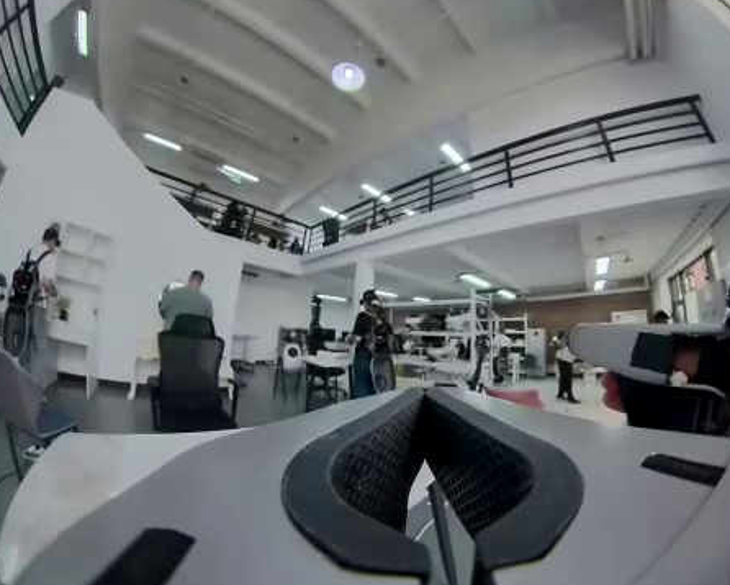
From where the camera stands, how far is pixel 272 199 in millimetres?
8583

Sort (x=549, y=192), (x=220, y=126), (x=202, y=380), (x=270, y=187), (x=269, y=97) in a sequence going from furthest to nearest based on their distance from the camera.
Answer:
(x=270, y=187), (x=220, y=126), (x=269, y=97), (x=549, y=192), (x=202, y=380)

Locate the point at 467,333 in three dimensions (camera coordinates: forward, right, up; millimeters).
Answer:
(2794, 1209, -514)

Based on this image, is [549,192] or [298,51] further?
[298,51]

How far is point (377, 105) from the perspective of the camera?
489.0 cm

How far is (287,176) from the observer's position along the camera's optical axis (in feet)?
25.554

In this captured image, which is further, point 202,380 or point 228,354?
point 228,354

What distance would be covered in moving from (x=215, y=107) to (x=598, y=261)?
8.891m

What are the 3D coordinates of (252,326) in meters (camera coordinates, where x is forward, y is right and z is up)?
(6.129, -2.788, -0.869)

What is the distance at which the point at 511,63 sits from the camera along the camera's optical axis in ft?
8.514

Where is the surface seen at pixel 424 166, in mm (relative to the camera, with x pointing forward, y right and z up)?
(6444, 1634, 3661)

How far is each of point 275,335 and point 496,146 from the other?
252.82 inches

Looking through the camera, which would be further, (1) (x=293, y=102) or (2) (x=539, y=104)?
(1) (x=293, y=102)

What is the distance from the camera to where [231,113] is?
524.8 centimetres

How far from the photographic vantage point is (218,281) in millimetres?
3646

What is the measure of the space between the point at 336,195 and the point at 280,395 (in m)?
6.738

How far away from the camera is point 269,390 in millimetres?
4076

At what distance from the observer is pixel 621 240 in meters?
2.531

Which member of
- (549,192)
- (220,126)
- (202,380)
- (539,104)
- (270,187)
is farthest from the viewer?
(270,187)

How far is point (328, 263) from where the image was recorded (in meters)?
5.139

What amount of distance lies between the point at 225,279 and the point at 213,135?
205.01 inches

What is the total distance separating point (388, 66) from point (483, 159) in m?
3.173

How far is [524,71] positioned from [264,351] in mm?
7971
